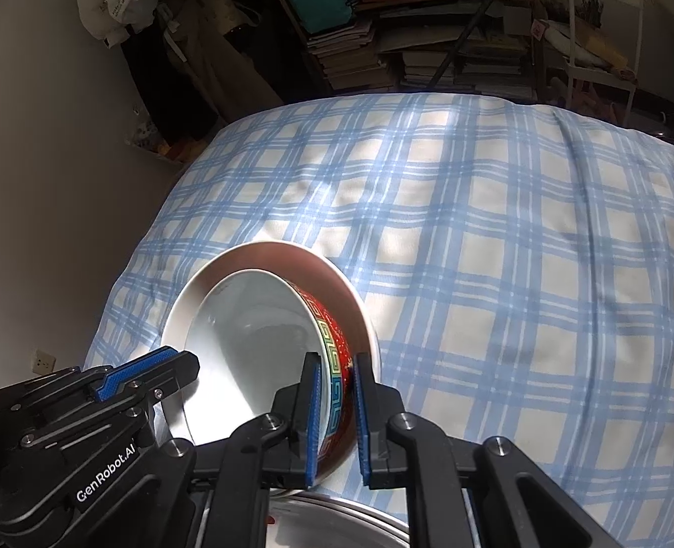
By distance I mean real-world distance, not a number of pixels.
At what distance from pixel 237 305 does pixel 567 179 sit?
25.7 centimetres

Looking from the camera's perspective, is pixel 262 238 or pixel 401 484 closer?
pixel 401 484

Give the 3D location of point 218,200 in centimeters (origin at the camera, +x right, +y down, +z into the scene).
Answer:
(-13.2, -8.3, 32.1)

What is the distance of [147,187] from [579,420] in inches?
50.97

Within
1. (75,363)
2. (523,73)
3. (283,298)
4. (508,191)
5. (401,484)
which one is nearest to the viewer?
(401,484)

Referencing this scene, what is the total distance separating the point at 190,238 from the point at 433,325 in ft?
0.85

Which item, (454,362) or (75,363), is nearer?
(454,362)

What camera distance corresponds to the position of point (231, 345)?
0.529ft

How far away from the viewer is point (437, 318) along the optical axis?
17.5 cm

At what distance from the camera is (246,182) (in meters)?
0.32

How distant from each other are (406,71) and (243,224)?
31.74 inches

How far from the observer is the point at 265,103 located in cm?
88.0

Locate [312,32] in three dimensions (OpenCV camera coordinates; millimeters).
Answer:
(-70, -698, 686)

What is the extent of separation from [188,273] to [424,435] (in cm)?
26.8

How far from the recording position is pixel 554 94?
25.69 inches

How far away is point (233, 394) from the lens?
160 mm

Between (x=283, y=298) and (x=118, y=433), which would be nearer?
(x=118, y=433)

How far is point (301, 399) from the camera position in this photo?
86 millimetres

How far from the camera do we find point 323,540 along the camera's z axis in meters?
0.13

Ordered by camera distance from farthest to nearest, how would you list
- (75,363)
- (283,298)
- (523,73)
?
(75,363) → (523,73) → (283,298)

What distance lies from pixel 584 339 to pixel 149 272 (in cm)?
43.0

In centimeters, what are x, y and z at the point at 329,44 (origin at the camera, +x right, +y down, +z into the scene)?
(-2.0, -67.2, 71.8)

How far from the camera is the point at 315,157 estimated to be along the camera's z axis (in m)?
0.30
